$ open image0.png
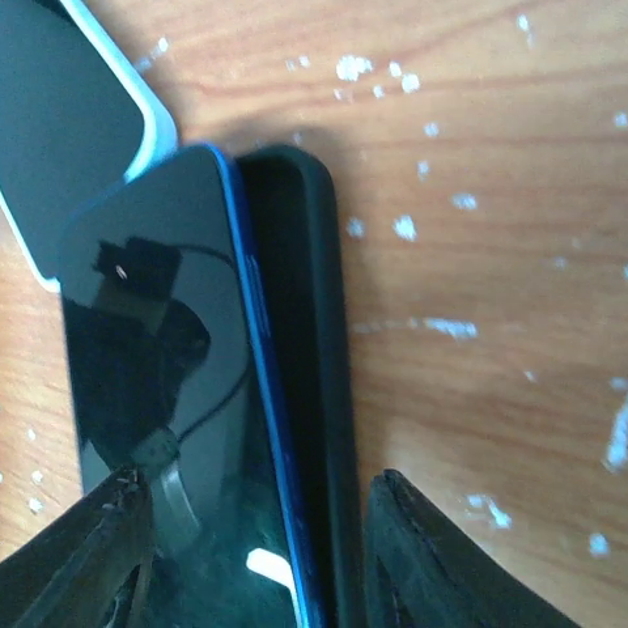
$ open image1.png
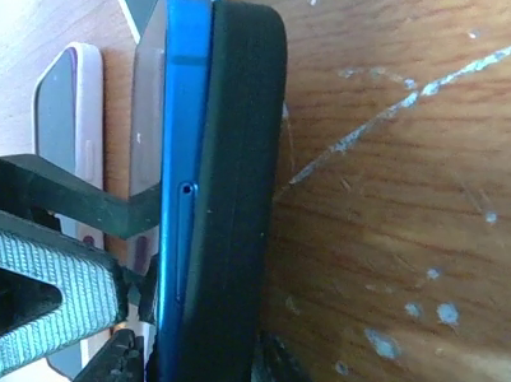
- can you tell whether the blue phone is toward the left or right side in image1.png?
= left
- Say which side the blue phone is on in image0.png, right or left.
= left
